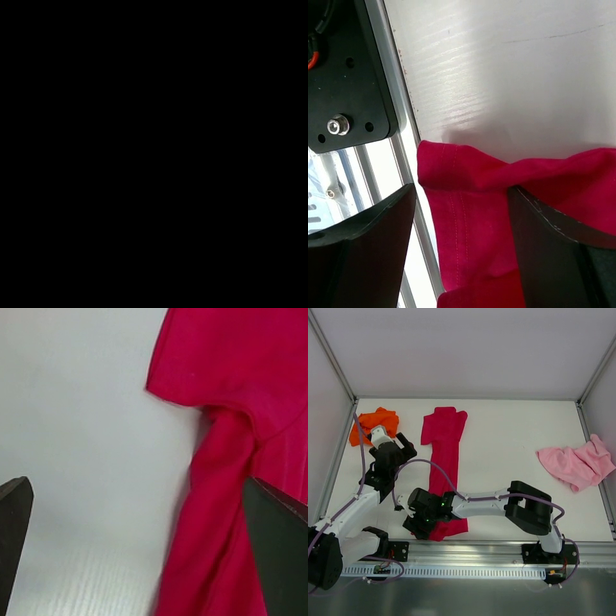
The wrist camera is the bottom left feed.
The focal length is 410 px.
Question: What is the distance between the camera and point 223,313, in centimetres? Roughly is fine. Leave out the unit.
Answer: 36

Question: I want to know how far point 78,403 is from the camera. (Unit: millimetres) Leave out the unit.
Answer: 295

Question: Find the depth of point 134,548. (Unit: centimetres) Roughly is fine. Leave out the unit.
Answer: 29

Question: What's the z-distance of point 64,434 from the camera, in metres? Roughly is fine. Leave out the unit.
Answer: 0.29

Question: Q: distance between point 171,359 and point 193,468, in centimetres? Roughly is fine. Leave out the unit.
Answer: 9

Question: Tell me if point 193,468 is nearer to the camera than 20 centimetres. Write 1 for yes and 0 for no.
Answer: 0

